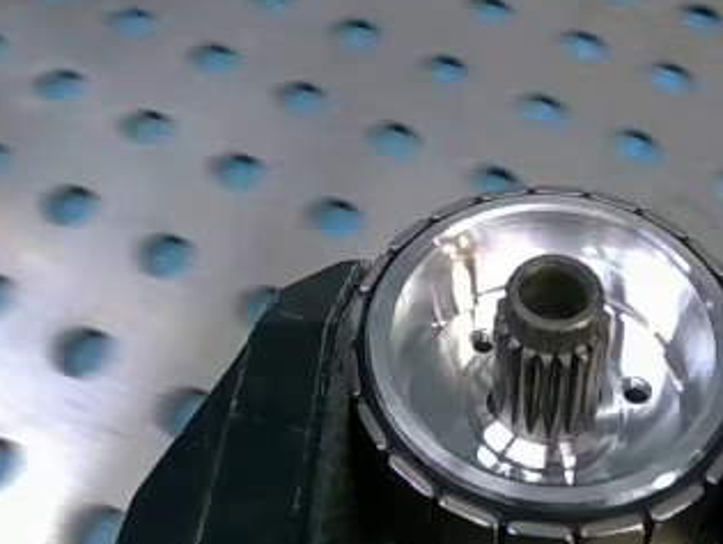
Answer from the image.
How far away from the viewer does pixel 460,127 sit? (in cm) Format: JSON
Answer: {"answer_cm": 12.8}
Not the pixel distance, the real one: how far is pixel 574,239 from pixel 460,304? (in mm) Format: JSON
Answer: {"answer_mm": 13}
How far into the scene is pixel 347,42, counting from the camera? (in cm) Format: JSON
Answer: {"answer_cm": 13.8}
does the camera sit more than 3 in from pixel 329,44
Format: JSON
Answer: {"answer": true}
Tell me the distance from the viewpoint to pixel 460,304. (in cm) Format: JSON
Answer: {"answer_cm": 8.4}
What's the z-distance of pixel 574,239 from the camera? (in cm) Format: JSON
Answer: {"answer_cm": 8.6}
